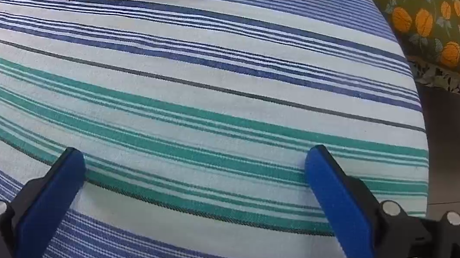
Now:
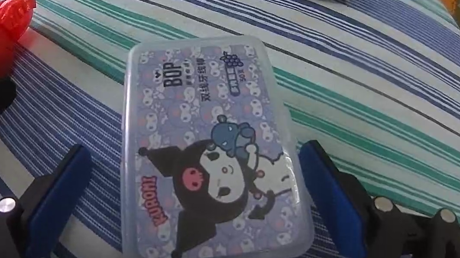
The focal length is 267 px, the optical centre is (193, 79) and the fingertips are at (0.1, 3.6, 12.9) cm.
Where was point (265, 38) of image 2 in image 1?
[76, 52]
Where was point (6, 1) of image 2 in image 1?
out of view
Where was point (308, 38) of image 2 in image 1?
[121, 42]
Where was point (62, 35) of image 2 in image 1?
out of view
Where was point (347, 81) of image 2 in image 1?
[159, 80]
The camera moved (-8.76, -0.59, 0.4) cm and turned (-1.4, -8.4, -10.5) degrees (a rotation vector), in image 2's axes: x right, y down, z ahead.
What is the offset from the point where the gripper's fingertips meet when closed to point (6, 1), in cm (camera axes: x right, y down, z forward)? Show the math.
Same point in image 1: out of view, so can't triangulate
Depth by eye ≈ 13.8 cm
Right of the camera ≈ -12.3 cm
Down from the camera ≈ -5.2 cm
From the fingertips = (right, down, depth) - fingertips = (-12.3, -5.2, 13.8) - (0.1, 3.6, 12.9) = (-12.4, -8.8, 0.9) cm
Between the fingers? no
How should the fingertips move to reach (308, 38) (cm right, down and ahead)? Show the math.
Same point in image 1: (121, 42)
Lens distortion: too large to triangulate
Depth by eye ≈ 15.5 cm
Right of the camera ≈ 7.2 cm
Down from the camera ≈ -2.6 cm
From the fingertips = (right, down, depth) - fingertips = (7.2, -2.6, 15.5) - (0.1, 3.6, 12.9) = (7.1, -6.2, 2.6) cm
Between the fingers? no
